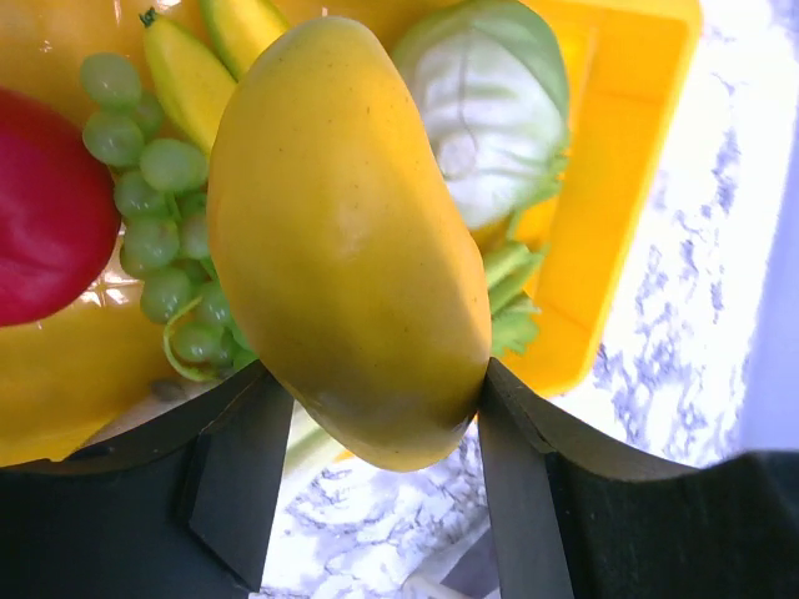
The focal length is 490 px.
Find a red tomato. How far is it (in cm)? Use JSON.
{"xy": [59, 217], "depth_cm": 15.2}
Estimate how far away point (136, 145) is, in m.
0.168
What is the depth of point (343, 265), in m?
0.091
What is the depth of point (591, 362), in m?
0.349
